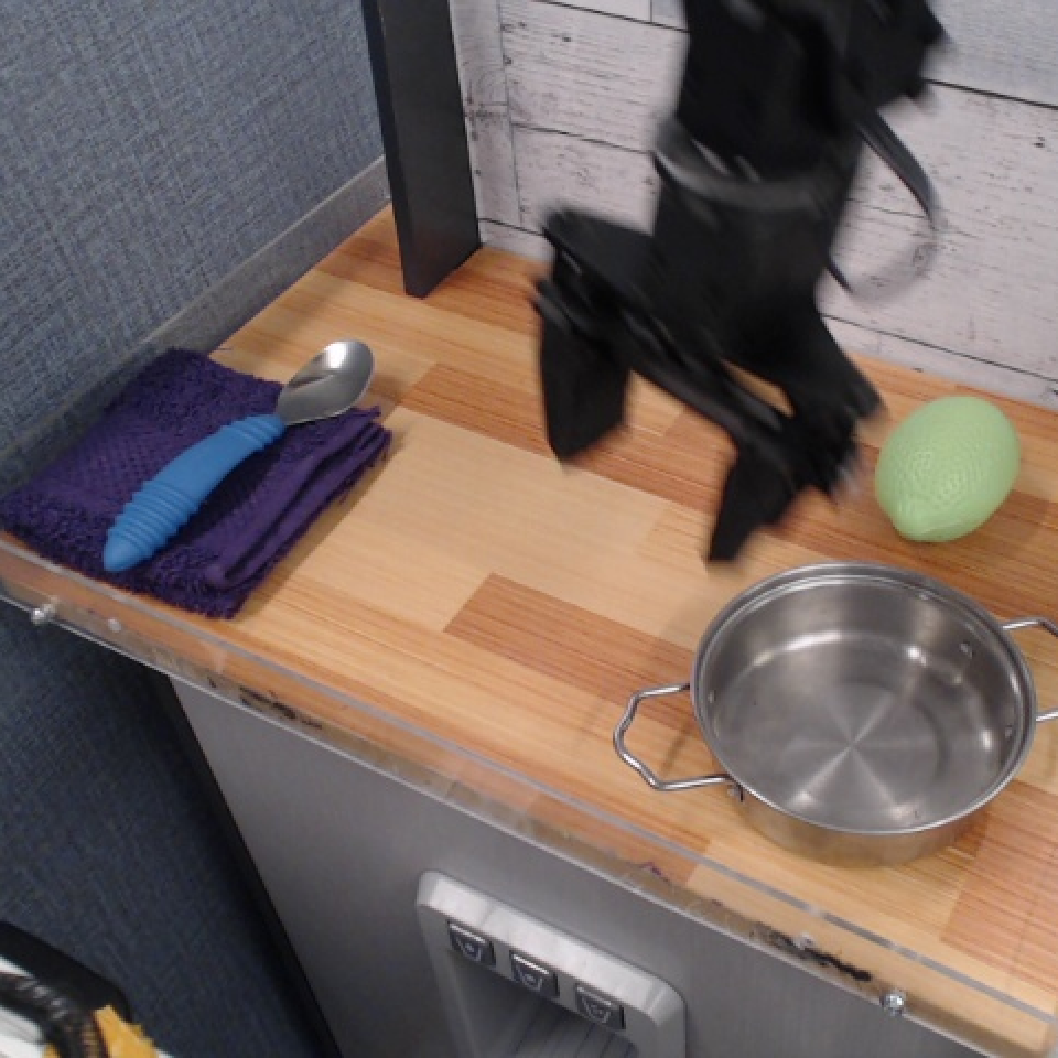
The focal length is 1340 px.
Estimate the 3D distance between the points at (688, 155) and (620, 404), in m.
0.108
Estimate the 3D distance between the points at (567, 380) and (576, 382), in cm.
0.3
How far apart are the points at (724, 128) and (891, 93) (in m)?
0.038
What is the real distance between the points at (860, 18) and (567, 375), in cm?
13.0
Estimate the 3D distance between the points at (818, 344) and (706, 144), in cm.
6.1
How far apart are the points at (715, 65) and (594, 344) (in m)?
0.090
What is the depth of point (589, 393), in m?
0.368
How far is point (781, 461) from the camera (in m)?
0.322
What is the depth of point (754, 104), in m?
0.277
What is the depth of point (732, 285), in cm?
30.7
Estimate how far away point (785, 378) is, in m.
0.318
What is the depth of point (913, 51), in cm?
28.6
